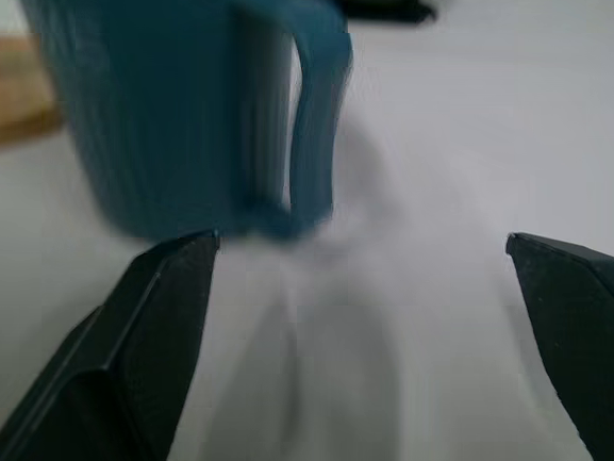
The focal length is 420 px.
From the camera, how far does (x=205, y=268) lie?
0.310 ft

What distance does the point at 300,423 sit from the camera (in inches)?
4.39

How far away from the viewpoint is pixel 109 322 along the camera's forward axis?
62 millimetres

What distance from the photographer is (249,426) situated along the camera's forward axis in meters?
0.110

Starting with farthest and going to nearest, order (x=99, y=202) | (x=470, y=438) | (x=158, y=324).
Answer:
1. (x=99, y=202)
2. (x=470, y=438)
3. (x=158, y=324)

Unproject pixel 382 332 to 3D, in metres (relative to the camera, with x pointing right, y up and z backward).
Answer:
(0.024, -0.032, -0.133)

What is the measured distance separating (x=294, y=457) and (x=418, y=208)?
0.361 feet

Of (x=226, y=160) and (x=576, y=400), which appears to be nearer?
(x=576, y=400)

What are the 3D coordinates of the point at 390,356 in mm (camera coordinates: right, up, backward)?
(25, -38, -127)

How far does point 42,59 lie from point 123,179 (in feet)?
0.131

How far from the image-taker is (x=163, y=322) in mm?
70

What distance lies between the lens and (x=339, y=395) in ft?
0.387

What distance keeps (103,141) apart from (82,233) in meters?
0.051

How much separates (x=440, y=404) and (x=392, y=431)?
0.63 inches

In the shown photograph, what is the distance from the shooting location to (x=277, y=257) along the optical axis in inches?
6.03

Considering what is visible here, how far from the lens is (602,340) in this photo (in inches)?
2.69

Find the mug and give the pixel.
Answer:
(166, 94)

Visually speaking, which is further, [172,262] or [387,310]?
[387,310]
